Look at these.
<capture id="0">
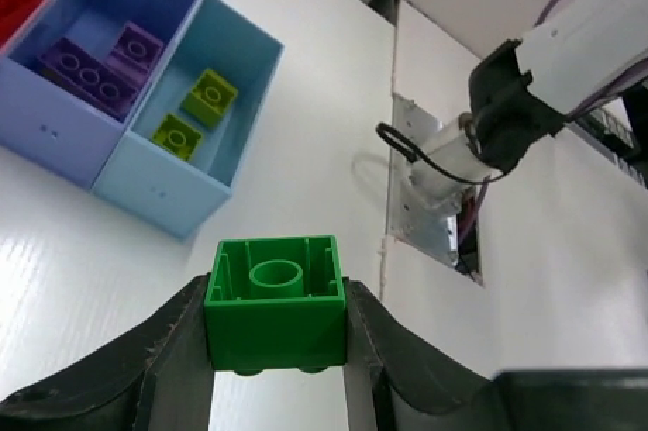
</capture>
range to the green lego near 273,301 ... 12.3 centimeters
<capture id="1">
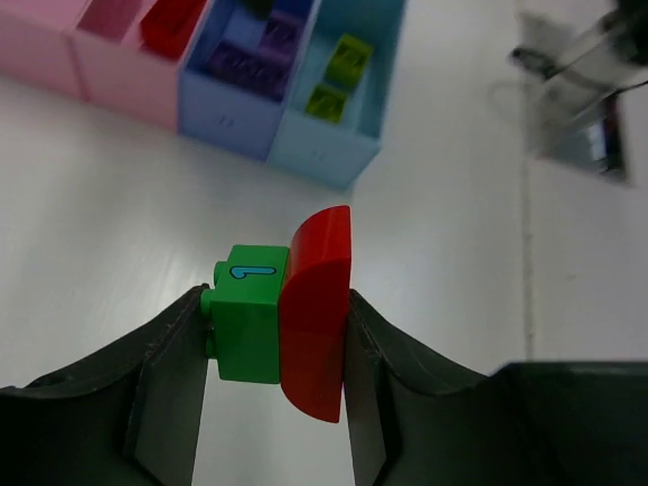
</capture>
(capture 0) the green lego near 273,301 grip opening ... 3.1 centimeters
